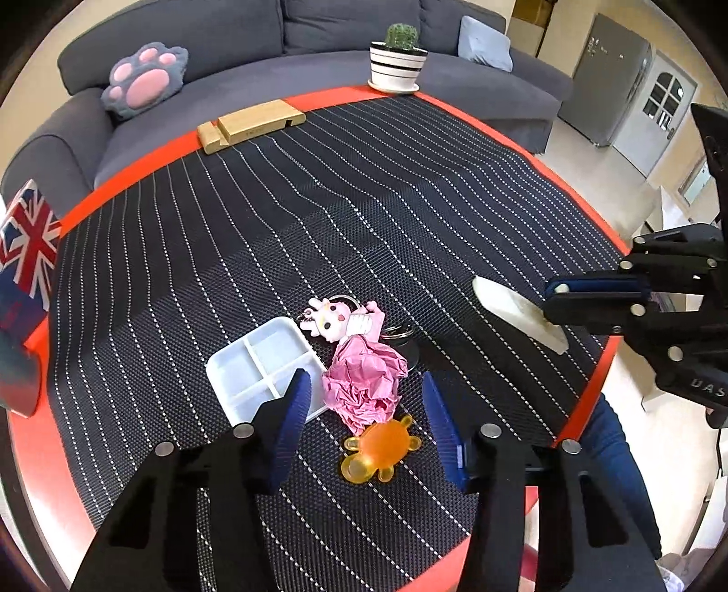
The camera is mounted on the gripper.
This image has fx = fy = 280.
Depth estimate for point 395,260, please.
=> About 7.5 in.
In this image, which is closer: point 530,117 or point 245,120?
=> Point 245,120.
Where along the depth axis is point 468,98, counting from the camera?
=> About 27.4 in.
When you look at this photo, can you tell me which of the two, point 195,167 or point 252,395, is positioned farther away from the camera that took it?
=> Point 195,167.
